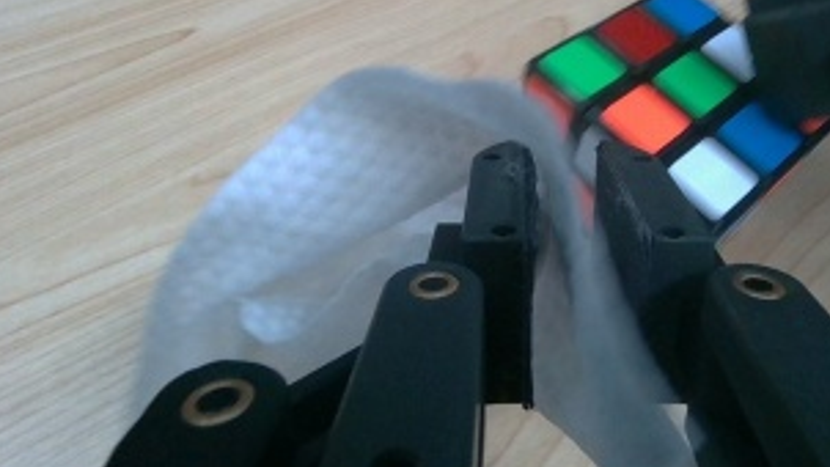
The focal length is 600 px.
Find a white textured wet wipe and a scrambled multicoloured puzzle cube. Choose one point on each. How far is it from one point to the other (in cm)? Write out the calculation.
White textured wet wipe: pixel (292, 248), depth ≈ 11.9 cm
Scrambled multicoloured puzzle cube: pixel (644, 83), depth ≈ 13.5 cm
Gap across the image ≈ 8.2 cm
Depth gap = 13.5 - 11.9 = 1.6 cm
Total distance = √(gap across the image² + depth gap²) = √(8.2² + 1.6²) = 8.4 cm
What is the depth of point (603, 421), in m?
0.076
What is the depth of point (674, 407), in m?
0.072
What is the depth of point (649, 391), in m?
0.073
